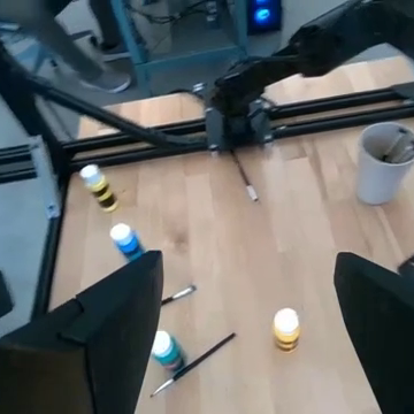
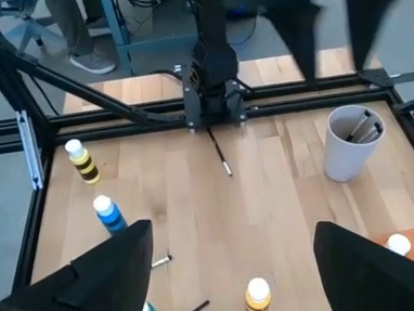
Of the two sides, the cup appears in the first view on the right.
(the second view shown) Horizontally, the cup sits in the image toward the right.
